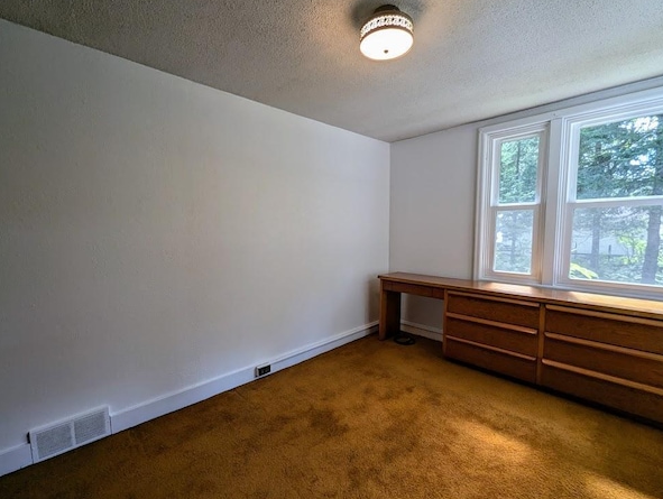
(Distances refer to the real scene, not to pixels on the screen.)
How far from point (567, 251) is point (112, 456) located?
354cm

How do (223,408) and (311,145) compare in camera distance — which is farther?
(311,145)

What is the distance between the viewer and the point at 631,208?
7.53 feet

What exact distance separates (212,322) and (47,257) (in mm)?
1043

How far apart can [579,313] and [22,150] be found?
3495 mm

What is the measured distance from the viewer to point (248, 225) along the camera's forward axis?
2467mm

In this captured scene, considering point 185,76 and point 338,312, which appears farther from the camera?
point 338,312

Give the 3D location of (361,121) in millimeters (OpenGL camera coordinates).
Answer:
(294, 1241, -2934)

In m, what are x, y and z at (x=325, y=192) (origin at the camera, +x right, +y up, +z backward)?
(-0.06, 0.57, -3.02)

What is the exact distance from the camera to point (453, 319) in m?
2.76

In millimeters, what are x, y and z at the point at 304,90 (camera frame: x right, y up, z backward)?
(-201, 1187, -2259)

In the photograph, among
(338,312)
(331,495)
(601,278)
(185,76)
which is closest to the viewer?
(331,495)

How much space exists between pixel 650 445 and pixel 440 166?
2668 millimetres

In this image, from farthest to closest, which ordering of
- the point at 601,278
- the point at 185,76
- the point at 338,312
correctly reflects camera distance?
the point at 338,312 > the point at 601,278 > the point at 185,76

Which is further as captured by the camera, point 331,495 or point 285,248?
point 285,248

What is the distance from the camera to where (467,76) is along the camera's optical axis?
2071mm

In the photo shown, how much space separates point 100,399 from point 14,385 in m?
0.41

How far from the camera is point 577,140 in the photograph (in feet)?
8.24

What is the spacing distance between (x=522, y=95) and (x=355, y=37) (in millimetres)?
1588

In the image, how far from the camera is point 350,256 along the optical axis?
11.0ft

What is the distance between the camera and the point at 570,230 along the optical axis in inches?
100

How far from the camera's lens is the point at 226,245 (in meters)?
2.34

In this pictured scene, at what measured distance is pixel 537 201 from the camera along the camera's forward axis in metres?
2.74
